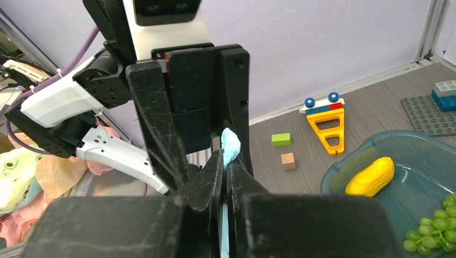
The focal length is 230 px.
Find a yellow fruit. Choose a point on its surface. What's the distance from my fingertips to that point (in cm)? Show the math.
Where the fingertips would meet: pixel (224, 156), depth ≈ 14.9 cm
Yellow fruit: pixel (374, 177), depth ≈ 46.3 cm
Forward = object depth - fingertip depth = 46.3 - 14.9 = 31.4 cm
Right of the fingertips ≈ 29.5 cm
Down from the fingertips ≈ 7.9 cm
Total distance = √(forward² + right² + down²) = √(31.4² + 29.5² + 7.9²) = 43.8 cm
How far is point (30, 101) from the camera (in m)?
0.353
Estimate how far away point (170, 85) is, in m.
0.158
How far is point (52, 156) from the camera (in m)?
0.773
